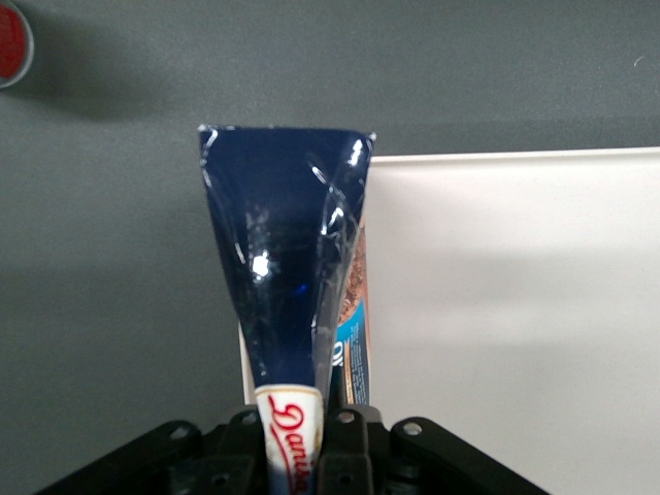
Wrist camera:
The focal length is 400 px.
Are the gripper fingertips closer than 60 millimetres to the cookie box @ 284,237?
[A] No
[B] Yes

A

